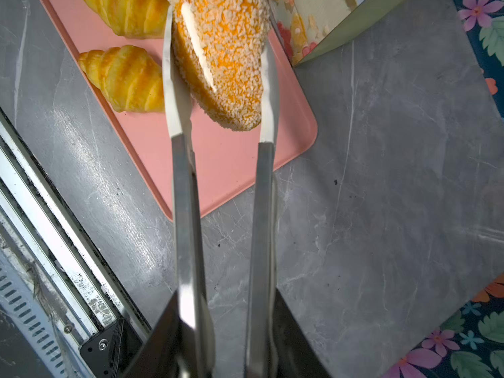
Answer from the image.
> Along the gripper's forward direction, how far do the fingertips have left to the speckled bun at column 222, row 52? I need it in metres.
0.060
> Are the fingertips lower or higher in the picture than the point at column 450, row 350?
Higher
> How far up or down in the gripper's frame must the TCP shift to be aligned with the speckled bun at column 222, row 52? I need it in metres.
up: 0.086
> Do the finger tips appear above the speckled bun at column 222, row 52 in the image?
No
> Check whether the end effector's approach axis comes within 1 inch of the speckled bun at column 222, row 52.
No
